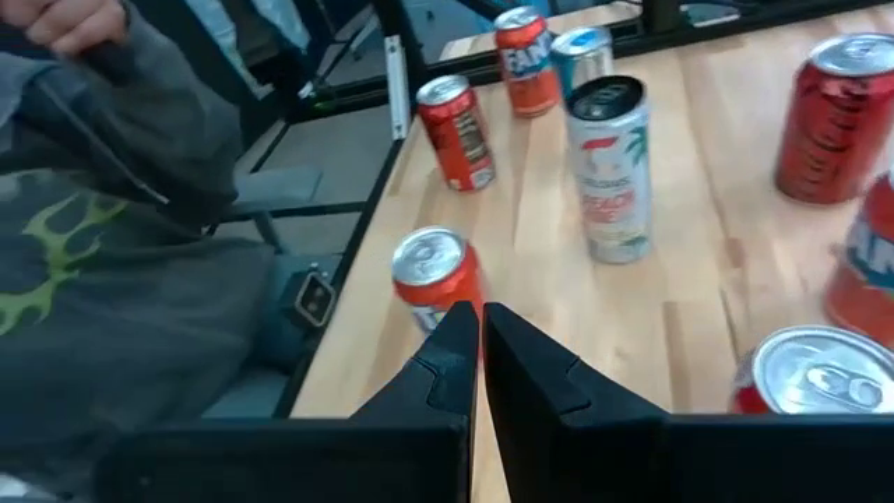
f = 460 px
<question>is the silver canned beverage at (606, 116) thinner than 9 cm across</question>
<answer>Yes</answer>
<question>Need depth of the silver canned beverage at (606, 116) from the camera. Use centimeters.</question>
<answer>Roughly 31 cm</answer>
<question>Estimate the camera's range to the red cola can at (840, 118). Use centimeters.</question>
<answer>Roughly 32 cm</answer>
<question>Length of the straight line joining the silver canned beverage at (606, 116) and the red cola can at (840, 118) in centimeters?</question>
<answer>Roughly 17 cm</answer>
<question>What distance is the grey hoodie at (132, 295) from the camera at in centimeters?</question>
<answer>Roughly 49 cm</answer>
